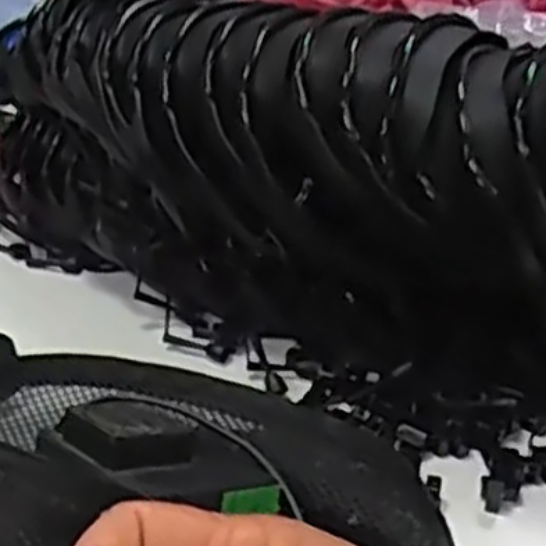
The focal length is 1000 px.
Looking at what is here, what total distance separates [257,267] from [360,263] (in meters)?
0.059

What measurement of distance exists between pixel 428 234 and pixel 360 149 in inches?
2.03

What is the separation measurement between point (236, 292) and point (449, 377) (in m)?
0.120

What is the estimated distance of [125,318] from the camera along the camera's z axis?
57.4 centimetres

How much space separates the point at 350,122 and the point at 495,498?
0.610 feet

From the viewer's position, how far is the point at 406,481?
400 mm

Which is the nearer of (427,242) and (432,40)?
(427,242)

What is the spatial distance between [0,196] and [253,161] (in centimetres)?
22.1

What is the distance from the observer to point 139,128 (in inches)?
21.28

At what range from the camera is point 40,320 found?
593 mm

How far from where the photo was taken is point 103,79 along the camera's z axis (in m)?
0.563

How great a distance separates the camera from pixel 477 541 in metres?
0.421

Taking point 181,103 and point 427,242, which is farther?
point 181,103

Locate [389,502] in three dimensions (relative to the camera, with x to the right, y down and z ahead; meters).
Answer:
(0.047, 0.091, 0.395)

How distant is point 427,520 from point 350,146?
18.6 centimetres

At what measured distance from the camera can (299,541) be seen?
23.8 cm

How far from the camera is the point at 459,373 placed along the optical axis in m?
0.491

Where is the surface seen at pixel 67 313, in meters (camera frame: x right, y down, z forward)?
(-0.124, 0.024, 0.593)

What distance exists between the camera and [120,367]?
1.586 feet

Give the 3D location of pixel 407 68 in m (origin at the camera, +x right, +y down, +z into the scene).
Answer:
(0.065, -0.099, 0.520)
